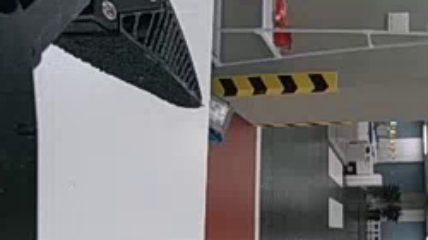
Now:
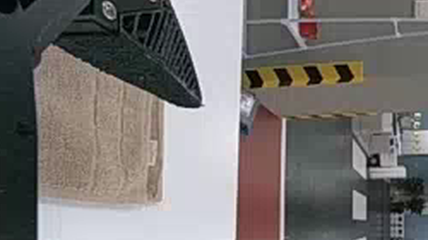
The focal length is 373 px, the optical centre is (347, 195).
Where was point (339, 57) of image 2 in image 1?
[313, 67]
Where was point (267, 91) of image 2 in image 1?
[242, 99]
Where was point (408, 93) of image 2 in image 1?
[382, 103]
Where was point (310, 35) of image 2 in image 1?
[284, 45]
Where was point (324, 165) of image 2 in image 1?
[300, 173]
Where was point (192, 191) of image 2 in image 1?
[159, 202]
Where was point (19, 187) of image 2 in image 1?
on the gripper
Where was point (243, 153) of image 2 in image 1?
[217, 161]
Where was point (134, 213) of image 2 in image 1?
[98, 225]
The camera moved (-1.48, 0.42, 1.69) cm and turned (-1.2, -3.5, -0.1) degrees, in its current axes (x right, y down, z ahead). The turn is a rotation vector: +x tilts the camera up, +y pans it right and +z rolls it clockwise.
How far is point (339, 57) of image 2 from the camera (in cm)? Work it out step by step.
Match in image 1: (313, 67)
Lens distortion: small
Corrected for the turn = (313, 67) rotated by (1.2, 3.5, 0.1) degrees = (336, 59)
Disparity in x = 336 - 339 = -3 px, too small to triangulate
Estimated depth: about 218.0 cm
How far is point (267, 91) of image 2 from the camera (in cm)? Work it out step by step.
Match in image 1: (242, 99)
Lens distortion: small
Corrected for the turn = (242, 99) rotated by (1.2, 3.5, 0.1) degrees = (266, 92)
Disparity in x = 266 - 267 = -1 px, too small to triangulate
Estimated depth: about 242.3 cm
